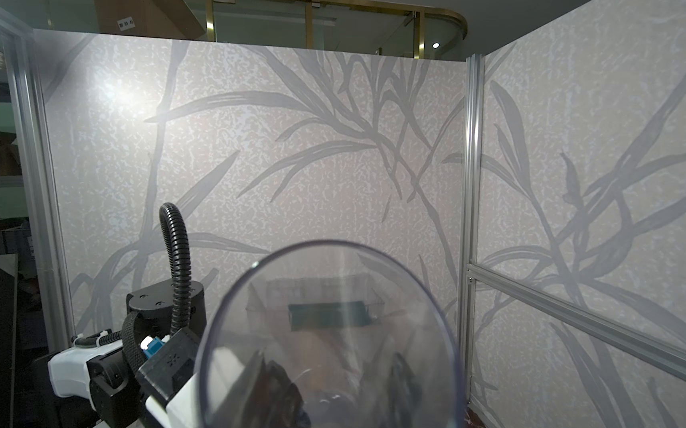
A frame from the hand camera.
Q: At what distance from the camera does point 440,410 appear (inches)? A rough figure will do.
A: I'd say 4 in.
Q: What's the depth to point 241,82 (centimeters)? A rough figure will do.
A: The camera is 60 cm from point 241,82.
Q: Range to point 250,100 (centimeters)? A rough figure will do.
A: 61 cm from the camera.
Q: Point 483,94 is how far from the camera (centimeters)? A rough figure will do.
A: Estimated at 76 cm.
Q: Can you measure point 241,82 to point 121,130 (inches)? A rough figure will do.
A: The distance is about 11 in.
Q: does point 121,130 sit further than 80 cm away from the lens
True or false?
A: false
